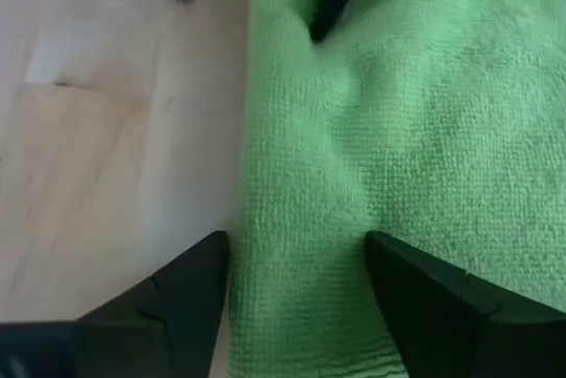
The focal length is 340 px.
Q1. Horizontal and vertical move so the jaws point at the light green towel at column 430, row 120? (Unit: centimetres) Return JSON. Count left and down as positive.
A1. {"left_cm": -3.9, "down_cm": -3.8}

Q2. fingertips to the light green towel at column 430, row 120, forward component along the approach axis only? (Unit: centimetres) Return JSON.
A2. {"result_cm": 1.3}

